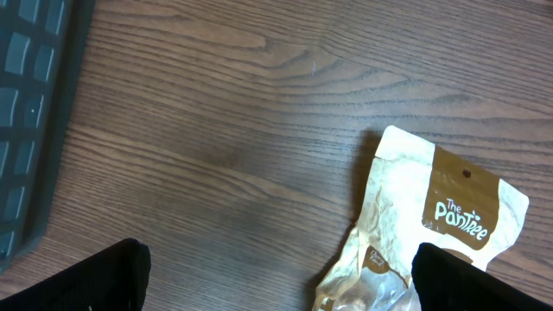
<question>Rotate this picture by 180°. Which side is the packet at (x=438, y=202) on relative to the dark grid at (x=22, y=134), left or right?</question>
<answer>Left</answer>
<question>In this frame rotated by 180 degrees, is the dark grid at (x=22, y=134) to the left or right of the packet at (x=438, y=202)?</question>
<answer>Right</answer>
